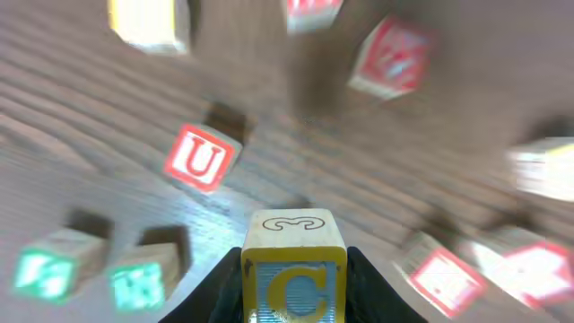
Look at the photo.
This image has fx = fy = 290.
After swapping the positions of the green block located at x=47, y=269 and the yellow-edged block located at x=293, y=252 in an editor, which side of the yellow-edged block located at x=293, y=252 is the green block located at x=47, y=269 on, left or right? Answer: right
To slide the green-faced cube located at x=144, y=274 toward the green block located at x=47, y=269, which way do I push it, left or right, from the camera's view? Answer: left
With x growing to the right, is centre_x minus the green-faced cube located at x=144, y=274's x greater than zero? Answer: yes
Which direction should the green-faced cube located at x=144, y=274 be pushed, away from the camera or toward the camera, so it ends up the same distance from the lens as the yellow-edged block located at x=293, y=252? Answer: toward the camera
